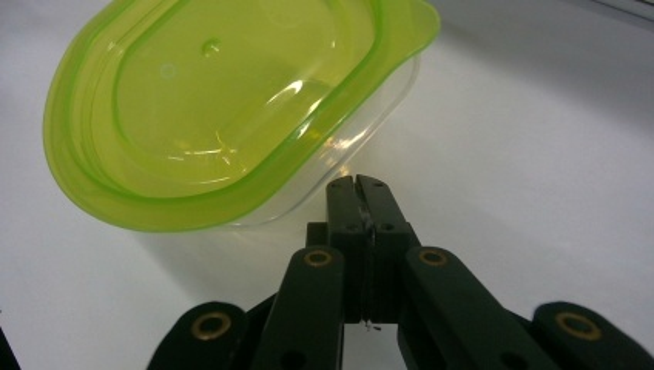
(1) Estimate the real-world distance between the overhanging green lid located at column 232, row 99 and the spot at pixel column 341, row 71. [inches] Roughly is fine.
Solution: 2 in or so.
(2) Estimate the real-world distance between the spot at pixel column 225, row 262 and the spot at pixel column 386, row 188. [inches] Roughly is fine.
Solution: 3 in or so.
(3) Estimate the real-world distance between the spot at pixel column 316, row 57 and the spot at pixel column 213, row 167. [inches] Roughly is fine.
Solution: 3 in or so.
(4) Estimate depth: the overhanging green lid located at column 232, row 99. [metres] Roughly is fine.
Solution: Roughly 0.16 m.
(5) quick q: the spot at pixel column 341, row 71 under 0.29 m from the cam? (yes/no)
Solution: yes
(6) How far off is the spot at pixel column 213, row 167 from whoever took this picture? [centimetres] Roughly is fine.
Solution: I'd estimate 14 cm.
